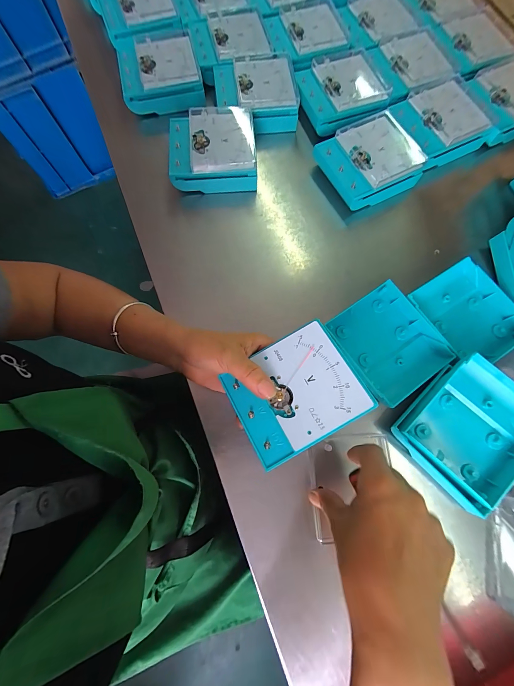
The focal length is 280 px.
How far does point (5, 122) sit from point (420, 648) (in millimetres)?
1568

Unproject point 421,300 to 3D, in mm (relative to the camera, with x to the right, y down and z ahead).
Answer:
(198, -51, 335)

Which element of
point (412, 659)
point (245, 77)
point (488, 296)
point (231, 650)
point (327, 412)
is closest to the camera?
point (412, 659)

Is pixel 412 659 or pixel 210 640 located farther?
pixel 210 640

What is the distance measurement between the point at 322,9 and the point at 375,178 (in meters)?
0.311

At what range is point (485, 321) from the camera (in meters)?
0.343

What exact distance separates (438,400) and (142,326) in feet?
1.071

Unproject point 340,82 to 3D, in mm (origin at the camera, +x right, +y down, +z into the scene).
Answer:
(120, -372, 399)

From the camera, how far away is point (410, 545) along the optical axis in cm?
17.9

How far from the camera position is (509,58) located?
0.409m

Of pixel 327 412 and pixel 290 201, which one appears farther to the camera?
pixel 290 201

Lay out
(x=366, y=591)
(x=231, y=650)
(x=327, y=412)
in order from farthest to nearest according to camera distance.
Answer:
(x=231, y=650)
(x=327, y=412)
(x=366, y=591)

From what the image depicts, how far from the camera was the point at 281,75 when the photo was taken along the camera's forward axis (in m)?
0.397

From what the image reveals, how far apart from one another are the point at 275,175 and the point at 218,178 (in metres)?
0.086

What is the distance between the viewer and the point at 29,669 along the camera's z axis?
0.468 ft

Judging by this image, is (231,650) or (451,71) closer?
(451,71)

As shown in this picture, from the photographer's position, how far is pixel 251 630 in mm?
854

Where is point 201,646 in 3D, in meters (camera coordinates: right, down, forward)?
(-0.168, 0.928, 0.851)

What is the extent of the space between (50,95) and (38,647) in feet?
4.753

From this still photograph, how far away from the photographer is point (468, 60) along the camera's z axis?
413 mm

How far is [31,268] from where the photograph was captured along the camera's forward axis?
1.023 feet

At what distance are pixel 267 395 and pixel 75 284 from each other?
262 millimetres

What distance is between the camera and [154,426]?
39.9 centimetres
